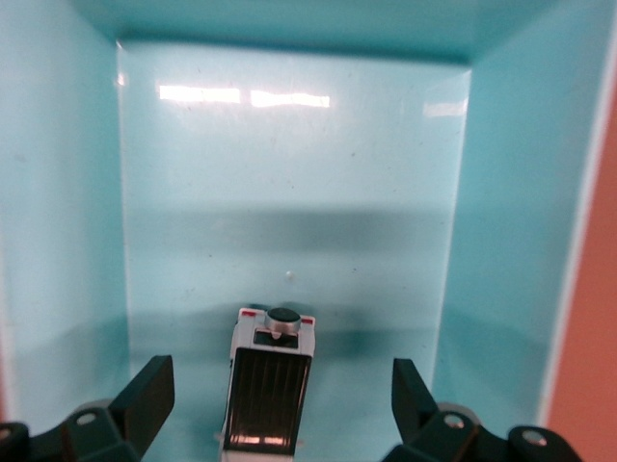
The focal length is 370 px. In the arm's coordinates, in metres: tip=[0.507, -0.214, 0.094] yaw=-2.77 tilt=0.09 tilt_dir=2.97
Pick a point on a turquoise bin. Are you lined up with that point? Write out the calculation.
Turquoise bin: at (373, 167)
Spot straight below the gripper: (284, 322)
Offset right in the picture ≈ 0.060 m
Offset up in the picture ≈ 0.087 m
Picture right, in the arm's axes = (cos(yaw), sin(yaw)) = (cos(-2.77), sin(-2.77)) = (-0.932, -0.363)
Picture up, in the arm's axes = (-sin(yaw), cos(yaw)) = (0.363, -0.932)
Move = offset right × picture right + offset up × picture up = 0.060 × (-0.932, -0.363) + 0.087 × (0.363, -0.932) = (-0.024, -0.103) m
Goal = tip + move = (0.507, -0.214) + (-0.024, -0.103) = (0.483, -0.317) m
Length of the move = √((-0.024)² + (-0.103)²) = 0.106 m
Lined up (within 0.02 m)? 0.106 ≥ 0.02, so no
